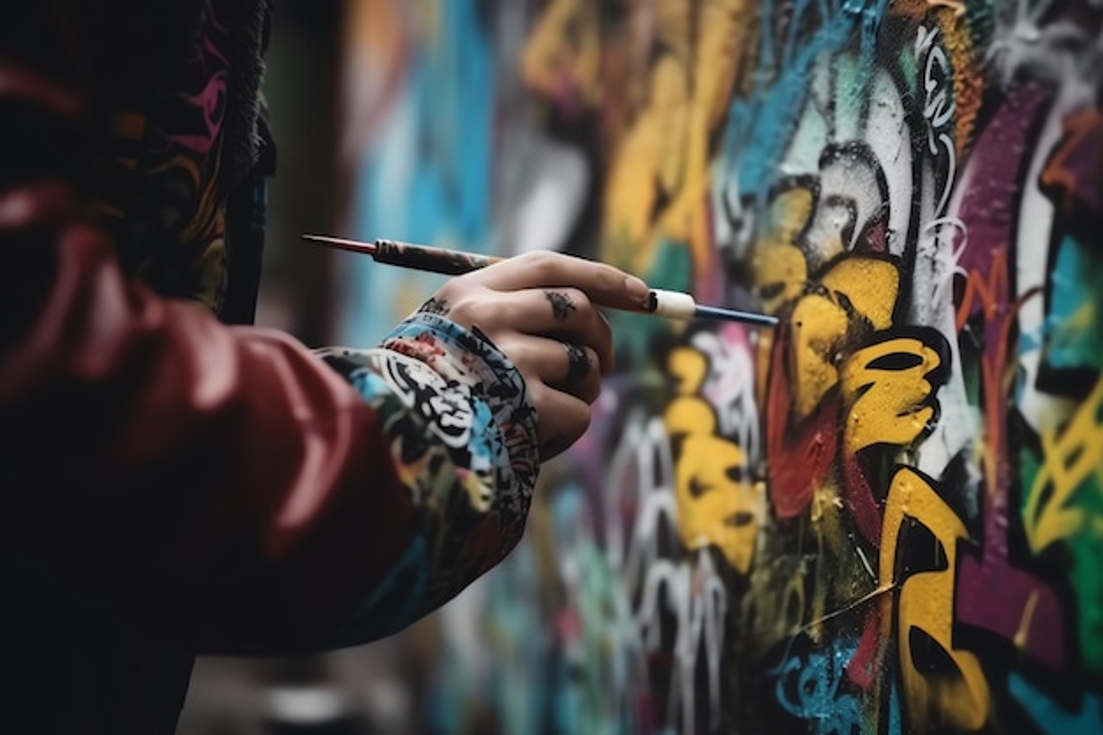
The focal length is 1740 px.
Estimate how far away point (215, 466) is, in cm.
60.1
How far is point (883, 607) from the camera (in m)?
0.816
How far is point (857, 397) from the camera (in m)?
0.850
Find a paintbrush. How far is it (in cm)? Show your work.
Position in the image: (473, 263)
Endpoints: (303, 235), (776, 323)
Size in the image = √((776 - 303)² + (323 - 235)²) = 481 px
Actual size ≈ 21.5 cm
Depth = focal length × actual size / size in the image = 1740 × 21.5 / 481 = 77.8 cm
